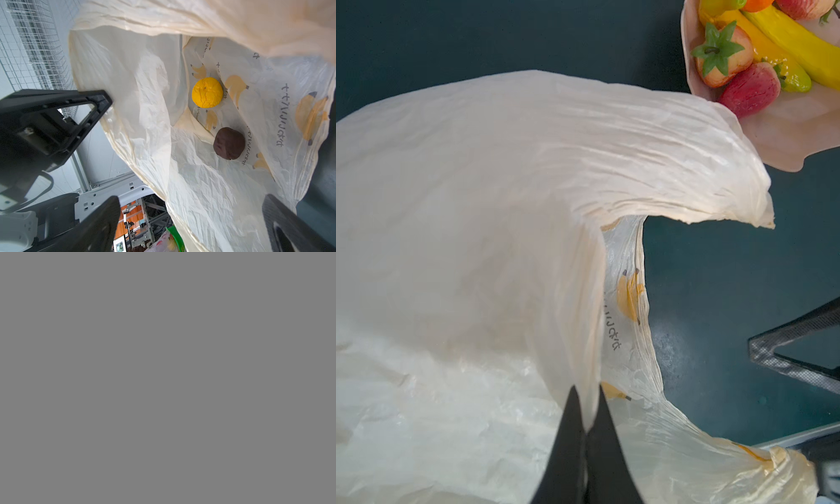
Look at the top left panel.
The dark brown ball seen at column 229, row 143 — how wide is it in reality?
(A) 27 centimetres
(B) 6 centimetres
(C) 13 centimetres
B
Please estimate how far the orange round fruit seen at column 207, row 92 lies from the dark brown ball seen at column 229, row 143.
(A) 10 centimetres
(B) 5 centimetres
A
From where this photo was taken, how far away is the dark brown ball seen at column 229, row 143?
(A) 29 centimetres
(B) 18 centimetres
A
